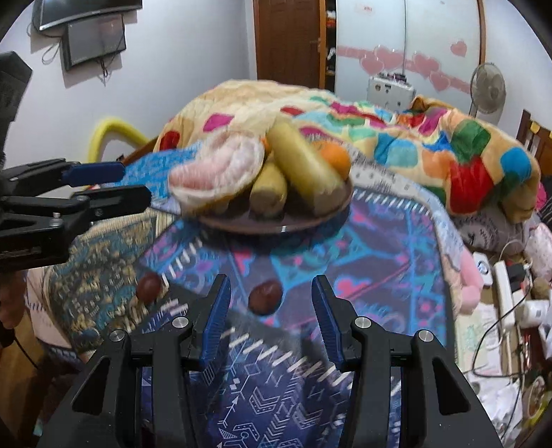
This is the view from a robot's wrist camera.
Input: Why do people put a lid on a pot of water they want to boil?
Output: To trap heat so it boils faster.
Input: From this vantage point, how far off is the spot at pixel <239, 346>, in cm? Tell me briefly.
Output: About 12.4 centimetres from the camera.
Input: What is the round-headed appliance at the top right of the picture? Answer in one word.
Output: Fan
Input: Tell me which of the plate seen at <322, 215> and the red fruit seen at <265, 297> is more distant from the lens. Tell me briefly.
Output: The plate.
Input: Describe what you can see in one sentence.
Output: A dark bowl of produce and a couple of small reddish-brown round items sit on a blue patterned cloth, with black gripper parts in front and a colourful blanket and a fan behind.
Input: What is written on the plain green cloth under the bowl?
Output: The cloth is blue and patterned, not plain green.
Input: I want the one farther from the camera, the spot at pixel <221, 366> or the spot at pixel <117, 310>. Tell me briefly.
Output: Farther: the spot at pixel <117, 310>
